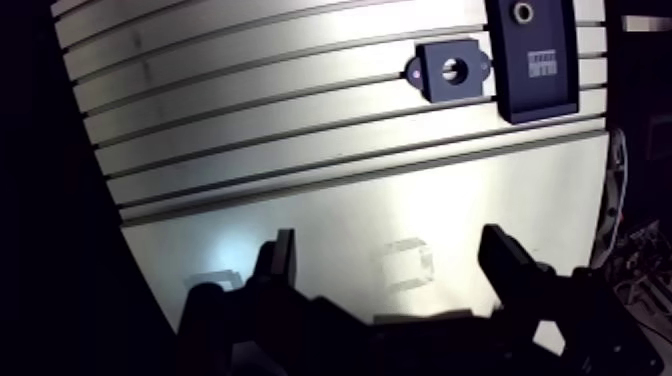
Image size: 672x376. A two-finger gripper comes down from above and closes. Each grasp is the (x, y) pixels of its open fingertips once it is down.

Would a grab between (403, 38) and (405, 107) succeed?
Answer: No

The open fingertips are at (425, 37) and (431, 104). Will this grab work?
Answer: Yes

